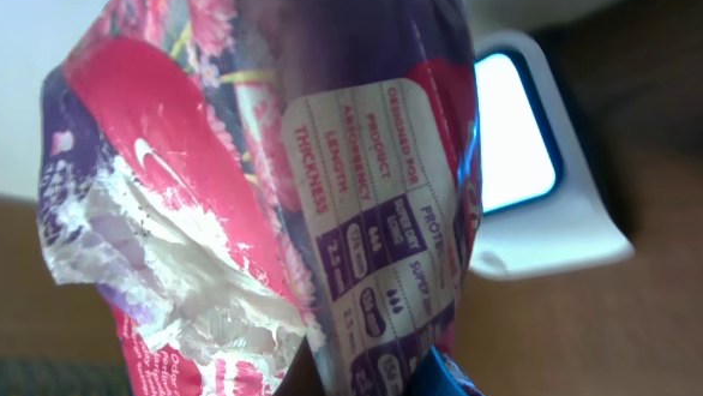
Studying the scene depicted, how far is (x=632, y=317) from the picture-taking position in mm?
202

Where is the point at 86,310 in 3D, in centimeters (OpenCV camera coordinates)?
(-51.5, 21.9, 75.8)

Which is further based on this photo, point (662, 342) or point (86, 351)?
point (86, 351)

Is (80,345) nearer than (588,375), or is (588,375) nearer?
(588,375)

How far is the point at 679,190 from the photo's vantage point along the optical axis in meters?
0.199

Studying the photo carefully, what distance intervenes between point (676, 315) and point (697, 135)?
0.306 feet

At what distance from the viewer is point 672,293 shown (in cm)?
19.2

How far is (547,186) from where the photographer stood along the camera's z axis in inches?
7.19

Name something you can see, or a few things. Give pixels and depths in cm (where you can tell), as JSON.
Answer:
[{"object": "packet", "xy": [275, 198]}, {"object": "scanner", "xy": [527, 162], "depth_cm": 18.9}]

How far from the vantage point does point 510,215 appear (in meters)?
0.195

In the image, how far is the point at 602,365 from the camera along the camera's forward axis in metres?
0.207

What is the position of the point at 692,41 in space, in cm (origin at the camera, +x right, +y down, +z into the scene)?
(18.7, -8.6, 20.9)

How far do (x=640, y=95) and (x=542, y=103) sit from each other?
8.8 cm

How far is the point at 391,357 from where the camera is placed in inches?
2.58

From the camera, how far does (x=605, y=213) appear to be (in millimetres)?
178

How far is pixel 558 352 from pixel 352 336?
211mm

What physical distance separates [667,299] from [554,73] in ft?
0.507

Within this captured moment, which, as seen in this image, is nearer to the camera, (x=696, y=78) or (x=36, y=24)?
(x=696, y=78)
